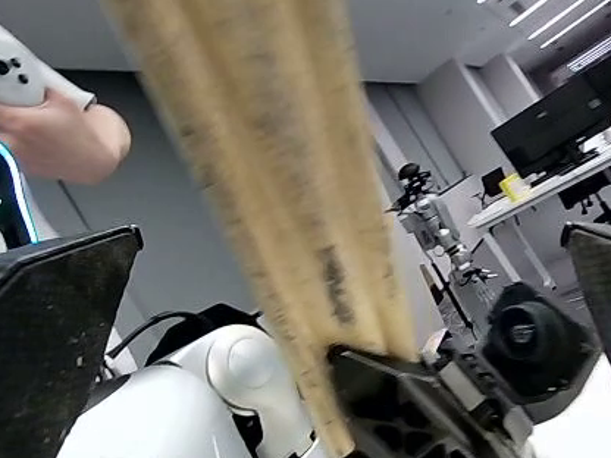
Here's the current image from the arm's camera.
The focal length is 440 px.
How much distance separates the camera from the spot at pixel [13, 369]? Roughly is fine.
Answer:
The estimated depth of the spot at pixel [13, 369] from the camera is 74 mm.
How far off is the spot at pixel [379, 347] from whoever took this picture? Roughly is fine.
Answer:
The spot at pixel [379, 347] appears at a camera distance of 171 mm.
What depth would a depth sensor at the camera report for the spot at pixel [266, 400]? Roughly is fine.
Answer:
From where the picture was taken, the spot at pixel [266, 400] is about 297 mm away.
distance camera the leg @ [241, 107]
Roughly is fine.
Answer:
The photo places the leg @ [241, 107] at a depth of 131 mm.
